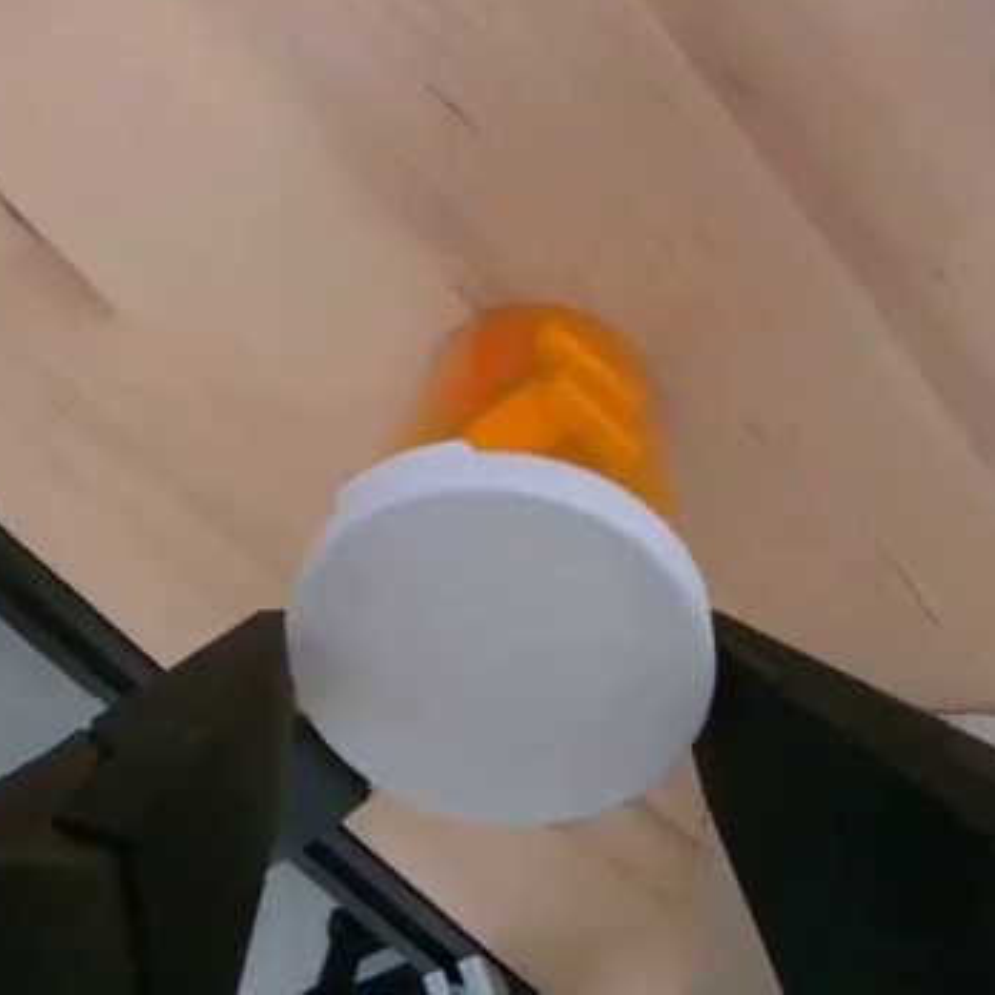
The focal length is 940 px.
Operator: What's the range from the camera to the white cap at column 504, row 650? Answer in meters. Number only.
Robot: 0.093
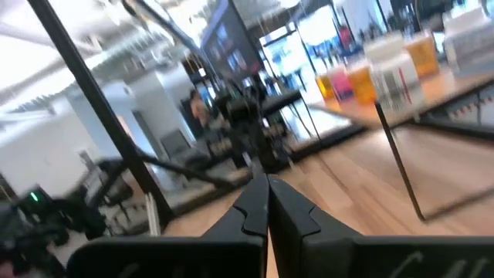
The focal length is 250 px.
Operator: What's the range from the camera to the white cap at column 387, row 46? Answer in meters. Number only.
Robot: 0.305
